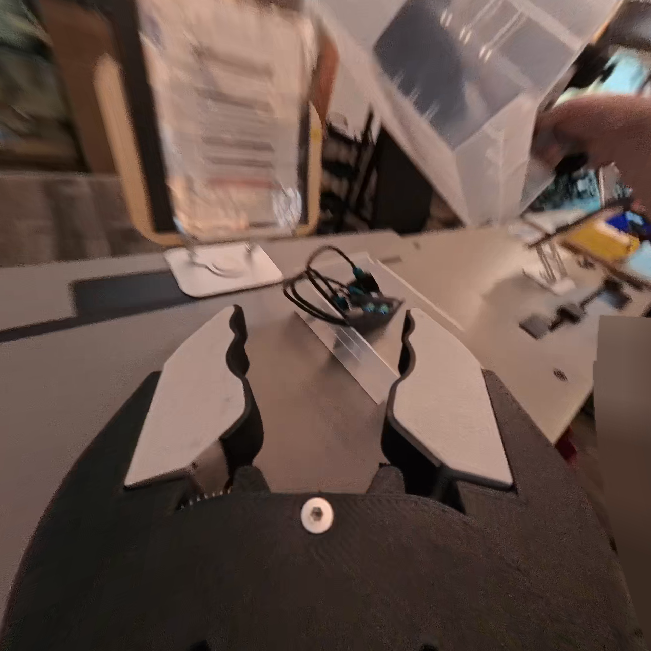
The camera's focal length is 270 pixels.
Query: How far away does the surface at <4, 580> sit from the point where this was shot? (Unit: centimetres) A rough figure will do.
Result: 25 centimetres
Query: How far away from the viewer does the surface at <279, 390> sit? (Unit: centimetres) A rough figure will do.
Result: 45 centimetres
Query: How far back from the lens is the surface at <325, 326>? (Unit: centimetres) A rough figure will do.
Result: 55 centimetres
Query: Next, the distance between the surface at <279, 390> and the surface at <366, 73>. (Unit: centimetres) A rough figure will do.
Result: 41 centimetres
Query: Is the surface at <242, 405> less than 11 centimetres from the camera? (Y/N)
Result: Y
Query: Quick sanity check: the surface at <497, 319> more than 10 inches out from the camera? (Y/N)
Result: Y
